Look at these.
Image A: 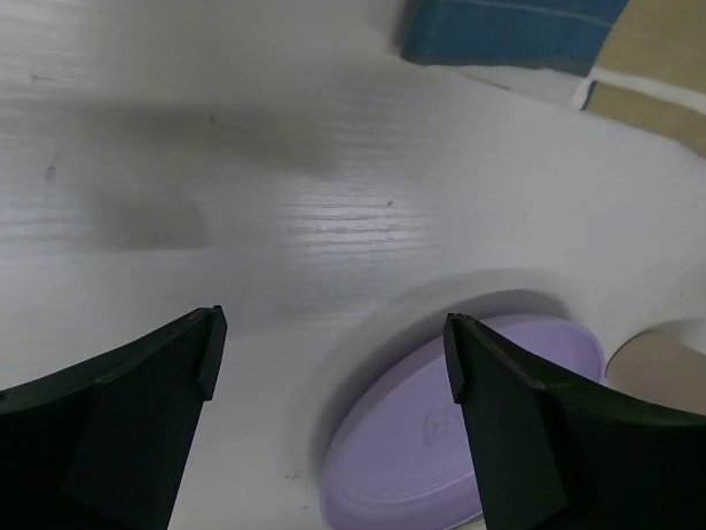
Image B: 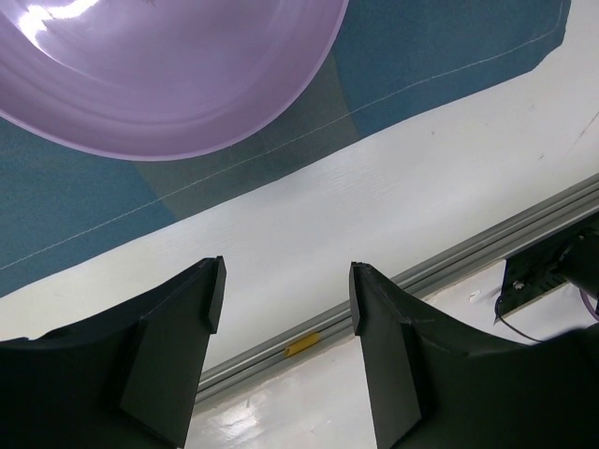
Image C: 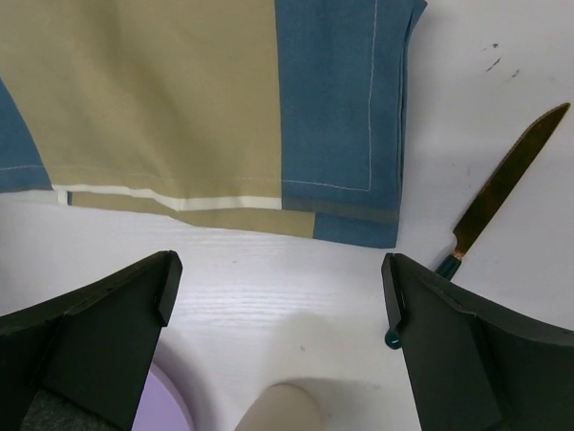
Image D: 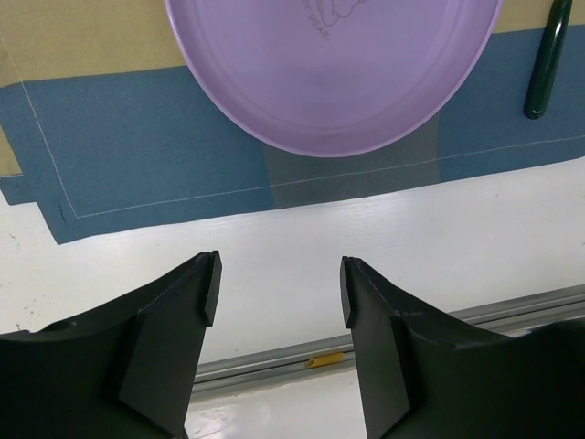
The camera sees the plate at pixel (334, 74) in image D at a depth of 24.2 cm.
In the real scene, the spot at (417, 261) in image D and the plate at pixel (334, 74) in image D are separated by 19.2 cm, point to point.
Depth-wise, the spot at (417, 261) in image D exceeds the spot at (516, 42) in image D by 8.5 cm.
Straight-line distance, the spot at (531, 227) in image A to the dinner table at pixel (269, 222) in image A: 13.5 cm.
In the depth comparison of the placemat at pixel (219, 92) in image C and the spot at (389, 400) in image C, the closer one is the placemat at pixel (219, 92) in image C.
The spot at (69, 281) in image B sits 24.4 cm from the camera.
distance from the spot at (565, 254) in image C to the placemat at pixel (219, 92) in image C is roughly 25.5 cm
